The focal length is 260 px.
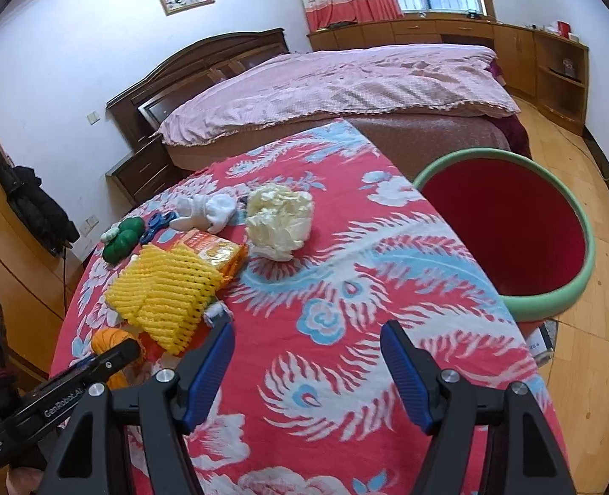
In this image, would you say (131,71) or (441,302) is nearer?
(441,302)

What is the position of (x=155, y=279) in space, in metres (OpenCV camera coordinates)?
(-0.136, 0.028, 0.208)

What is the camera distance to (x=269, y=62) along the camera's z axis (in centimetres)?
195.0

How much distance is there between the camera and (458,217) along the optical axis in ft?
1.134

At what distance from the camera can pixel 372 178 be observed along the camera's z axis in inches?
10.69

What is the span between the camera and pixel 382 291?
0.174 m

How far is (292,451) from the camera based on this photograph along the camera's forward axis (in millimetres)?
116

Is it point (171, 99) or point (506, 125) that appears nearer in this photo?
point (506, 125)

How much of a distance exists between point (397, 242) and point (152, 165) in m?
1.821

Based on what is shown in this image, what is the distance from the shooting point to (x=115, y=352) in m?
0.149

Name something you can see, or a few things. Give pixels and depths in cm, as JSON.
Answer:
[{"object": "red floral tablecloth", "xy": [347, 302], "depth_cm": 17.8}]

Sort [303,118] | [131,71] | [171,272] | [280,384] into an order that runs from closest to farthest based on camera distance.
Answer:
[280,384] → [171,272] → [303,118] → [131,71]

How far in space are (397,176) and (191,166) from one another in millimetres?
1564

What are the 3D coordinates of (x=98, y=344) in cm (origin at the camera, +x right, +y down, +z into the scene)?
(-18.1, 8.2, 16.2)

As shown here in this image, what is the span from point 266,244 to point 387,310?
103 millimetres

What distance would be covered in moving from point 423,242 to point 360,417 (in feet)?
0.449

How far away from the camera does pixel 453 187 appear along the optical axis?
0.314 meters

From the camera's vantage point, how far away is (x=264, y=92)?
4.125ft
